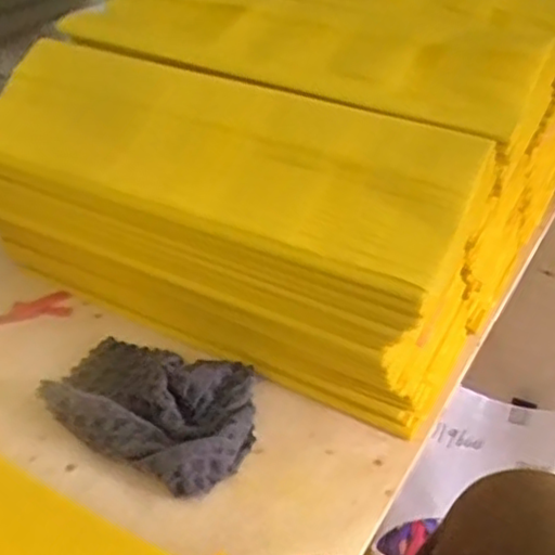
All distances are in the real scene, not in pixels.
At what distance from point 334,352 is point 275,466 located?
0.285 ft

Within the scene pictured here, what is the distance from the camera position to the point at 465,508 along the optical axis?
0.492 meters

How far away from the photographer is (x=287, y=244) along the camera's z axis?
433 mm

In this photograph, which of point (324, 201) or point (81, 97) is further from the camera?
point (81, 97)

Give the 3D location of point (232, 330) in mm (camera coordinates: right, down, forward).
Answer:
(-32, 38, 527)

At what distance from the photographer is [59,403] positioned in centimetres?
48.5

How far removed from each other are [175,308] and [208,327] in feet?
0.097

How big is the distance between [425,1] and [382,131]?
0.216 meters

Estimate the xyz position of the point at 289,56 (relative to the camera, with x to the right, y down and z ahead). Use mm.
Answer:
(10, -165, 551)

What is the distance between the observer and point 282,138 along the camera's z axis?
0.488 m

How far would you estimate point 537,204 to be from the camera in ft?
2.251

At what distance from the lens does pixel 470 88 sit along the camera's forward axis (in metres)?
0.499

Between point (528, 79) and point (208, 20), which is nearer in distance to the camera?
point (528, 79)

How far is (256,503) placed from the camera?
1.515 ft

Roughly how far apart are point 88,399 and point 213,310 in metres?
0.103

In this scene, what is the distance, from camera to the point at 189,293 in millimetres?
516

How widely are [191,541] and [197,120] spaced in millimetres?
275

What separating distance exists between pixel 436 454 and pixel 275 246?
51.0 centimetres

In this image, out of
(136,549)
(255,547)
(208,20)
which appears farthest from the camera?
(208,20)

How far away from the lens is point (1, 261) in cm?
62.9

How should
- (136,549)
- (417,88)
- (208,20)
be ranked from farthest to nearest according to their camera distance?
(208,20)
(417,88)
(136,549)

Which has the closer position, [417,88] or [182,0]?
[417,88]

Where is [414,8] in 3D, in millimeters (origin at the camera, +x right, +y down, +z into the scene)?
(114, -224, 609)
